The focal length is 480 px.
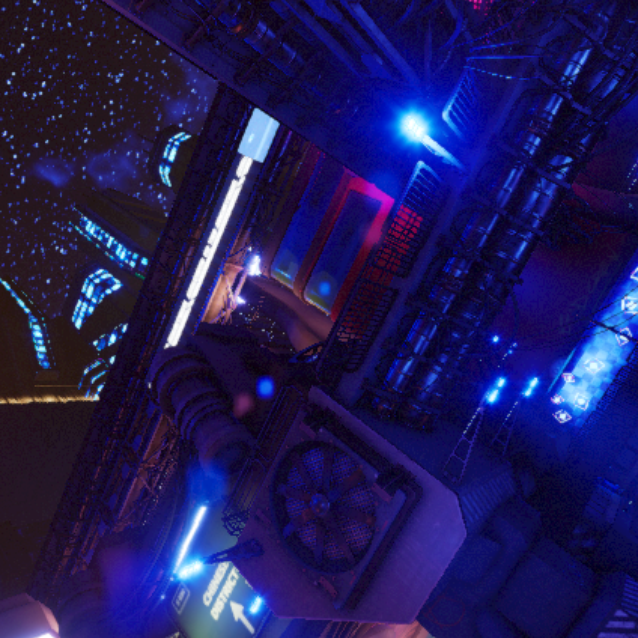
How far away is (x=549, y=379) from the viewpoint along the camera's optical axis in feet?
101

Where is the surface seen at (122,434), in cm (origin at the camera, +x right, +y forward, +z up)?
(-2273, 5429, -1331)

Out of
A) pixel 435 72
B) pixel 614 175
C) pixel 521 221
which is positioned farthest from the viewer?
pixel 614 175

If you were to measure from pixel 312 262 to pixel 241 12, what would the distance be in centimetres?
2973

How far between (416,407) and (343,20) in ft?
37.9

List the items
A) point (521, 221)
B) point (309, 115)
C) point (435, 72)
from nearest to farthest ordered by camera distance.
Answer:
point (435, 72)
point (521, 221)
point (309, 115)

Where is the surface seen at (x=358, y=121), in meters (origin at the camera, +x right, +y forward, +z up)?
(1.42, 17.86, 7.21)

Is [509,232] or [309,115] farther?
[309,115]

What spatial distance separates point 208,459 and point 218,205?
32084 mm

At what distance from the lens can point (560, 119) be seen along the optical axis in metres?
14.8

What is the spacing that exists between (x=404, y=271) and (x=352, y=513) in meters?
7.28

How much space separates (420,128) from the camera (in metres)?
12.1

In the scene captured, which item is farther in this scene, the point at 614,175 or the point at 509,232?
the point at 614,175

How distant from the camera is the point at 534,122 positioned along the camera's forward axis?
46.7 ft

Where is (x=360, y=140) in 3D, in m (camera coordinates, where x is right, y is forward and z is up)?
(1.64, 19.88, 7.23)

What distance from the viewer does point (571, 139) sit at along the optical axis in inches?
577

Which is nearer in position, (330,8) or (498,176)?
(330,8)

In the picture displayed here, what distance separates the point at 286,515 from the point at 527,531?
7411mm

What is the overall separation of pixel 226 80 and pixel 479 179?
8112 mm

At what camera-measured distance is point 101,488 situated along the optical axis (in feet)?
185

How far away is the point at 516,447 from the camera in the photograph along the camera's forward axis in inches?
870

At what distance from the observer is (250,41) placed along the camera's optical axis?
13541 mm

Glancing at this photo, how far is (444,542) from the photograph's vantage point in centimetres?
1290
